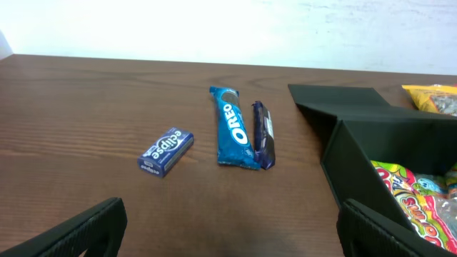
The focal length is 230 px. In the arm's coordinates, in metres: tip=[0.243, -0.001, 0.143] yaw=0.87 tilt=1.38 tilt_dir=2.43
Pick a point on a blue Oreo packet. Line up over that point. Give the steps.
Blue Oreo packet: pixel (235, 153)
Where the gripper would land: below the picture
Offset right in the picture ≈ 0.013 m
Offset up in the picture ≈ 0.166 m
Picture right, in the arm's axes = (cos(yaw), sin(yaw)) = (cos(0.87), sin(0.87)) = (0.645, 0.764)
Picture up, in the arm's axes = (-sin(yaw), cos(yaw)) = (-0.764, 0.645)
Move = offset right * picture right + offset up * picture up = 0.013 * (0.645, 0.764) + 0.166 * (-0.764, 0.645) = (-0.118, 0.117) m
New position = tip + move = (0.243, -0.001) + (-0.118, 0.117) = (0.125, 0.116) m
Distance to move = sqrt((-0.118)^2 + 0.117^2) = 0.166 m
Lined up before the move (within 0.02 m)? 0.166 >= 0.02, so no
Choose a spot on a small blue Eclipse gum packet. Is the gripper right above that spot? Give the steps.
Small blue Eclipse gum packet: pixel (159, 158)
Where the gripper would land: below the picture
Offset right in the picture ≈ -0.084 m
Offset up in the picture ≈ 0.157 m
Picture right, in the arm's axes = (cos(yaw), sin(yaw)) = (cos(0.87), sin(0.87)) = (0.645, 0.764)
Picture up, in the arm's axes = (-sin(yaw), cos(yaw)) = (-0.764, 0.645)
Move = offset right * picture right + offset up * picture up = -0.084 * (0.645, 0.764) + 0.157 * (-0.764, 0.645) = (-0.174, 0.037) m
New position = tip + move = (0.243, -0.001) + (-0.174, 0.037) = (0.069, 0.036) m
Distance to move = sqrt((-0.174)^2 + 0.037^2) = 0.178 m
Lined up (within 0.02 m)? 0.178 >= 0.02, so no
